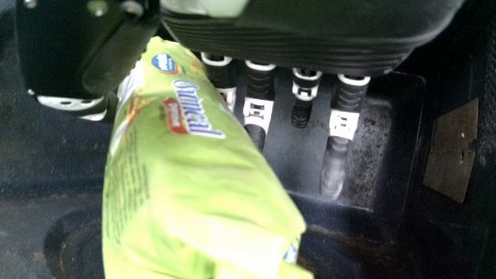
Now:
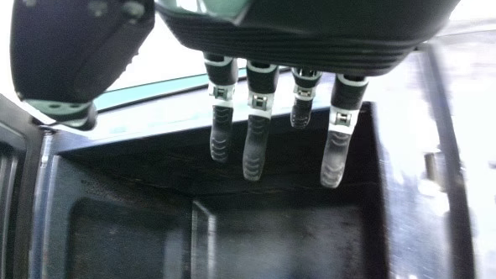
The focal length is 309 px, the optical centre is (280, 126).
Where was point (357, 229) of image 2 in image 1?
[385, 134]
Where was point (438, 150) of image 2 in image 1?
out of view
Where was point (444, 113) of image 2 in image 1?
out of view
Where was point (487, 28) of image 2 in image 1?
out of view
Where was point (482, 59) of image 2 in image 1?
out of view
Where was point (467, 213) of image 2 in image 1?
out of view
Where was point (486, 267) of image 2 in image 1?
out of view
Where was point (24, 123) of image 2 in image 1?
out of view
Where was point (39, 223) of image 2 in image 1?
out of view
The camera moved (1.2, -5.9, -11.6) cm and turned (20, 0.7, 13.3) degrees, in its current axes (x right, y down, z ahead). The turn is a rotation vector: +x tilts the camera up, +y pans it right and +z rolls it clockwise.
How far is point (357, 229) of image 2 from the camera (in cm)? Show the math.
Match in image 1: (385, 134)
Lens distortion: too large to triangulate
Depth ~ 44.7 cm
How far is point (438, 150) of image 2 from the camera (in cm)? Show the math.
Match in image 1: out of view, so can't triangulate
Depth ~ 16.6 cm
